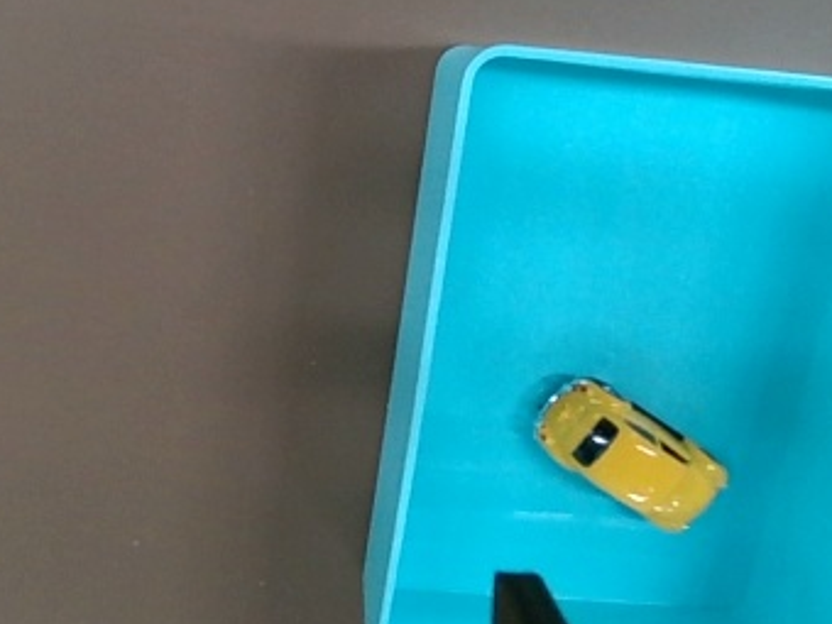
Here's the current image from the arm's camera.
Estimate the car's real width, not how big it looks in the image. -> Best guess: 44 millimetres.
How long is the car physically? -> Around 100 millimetres long.
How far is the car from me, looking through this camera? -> 475 millimetres from the camera.
